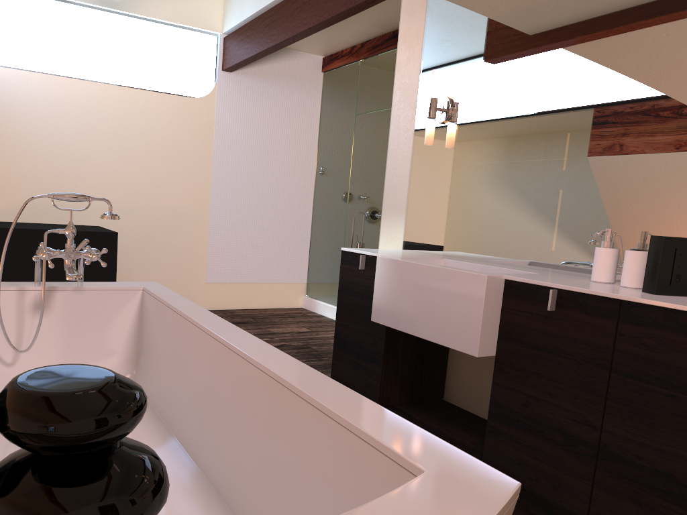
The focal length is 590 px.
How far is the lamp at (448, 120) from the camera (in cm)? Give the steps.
Edge pixels: (453, 99), (446, 147)
Physical span ≈ 22.1 cm
Apparent span = sqrt((453 - 446)^2 + (147 - 99)^2) = 49 px
Distance = focal length * physical span / apparent span = 590 * 22.1 / 49 = 266.1 cm
